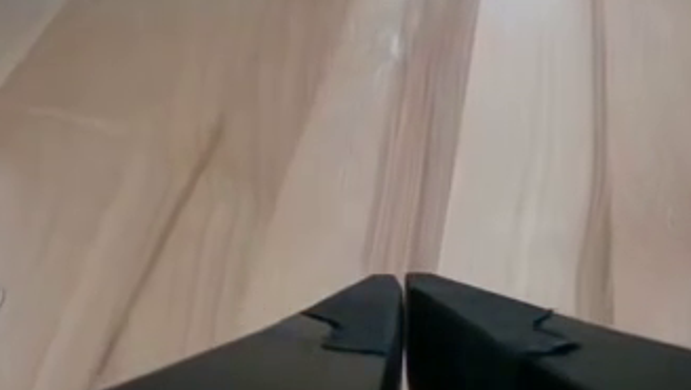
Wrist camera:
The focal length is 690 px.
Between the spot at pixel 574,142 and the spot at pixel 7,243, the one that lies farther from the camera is the spot at pixel 574,142.
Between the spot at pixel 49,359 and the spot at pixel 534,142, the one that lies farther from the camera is the spot at pixel 534,142.
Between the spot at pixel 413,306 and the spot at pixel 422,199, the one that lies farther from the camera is the spot at pixel 422,199.
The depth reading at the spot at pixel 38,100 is 8.1 inches.
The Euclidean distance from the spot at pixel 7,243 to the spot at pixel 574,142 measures 6.6 inches.
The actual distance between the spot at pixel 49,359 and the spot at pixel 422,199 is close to 4.2 inches.
